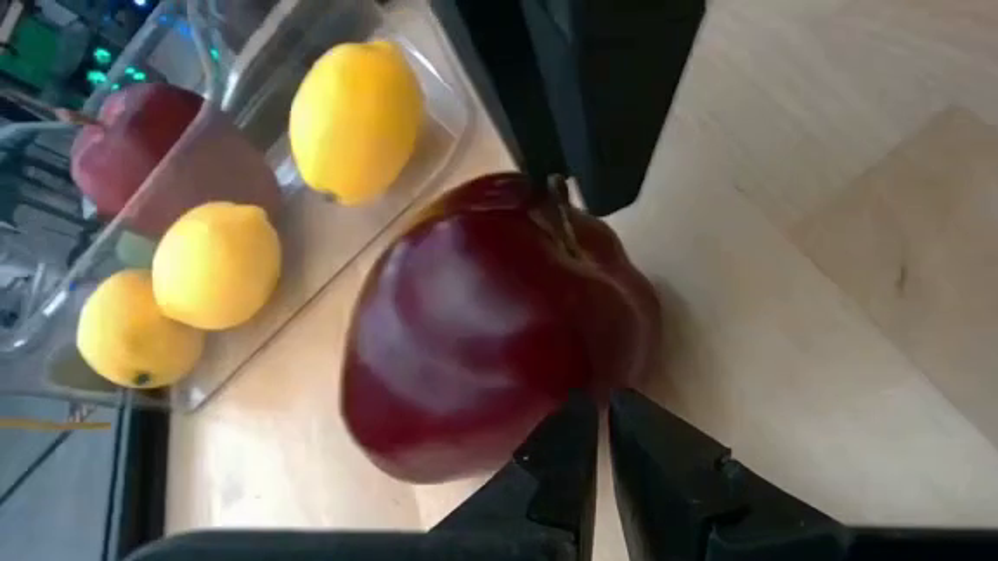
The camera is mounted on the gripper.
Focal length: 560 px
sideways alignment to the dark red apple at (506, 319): left: 0.02m
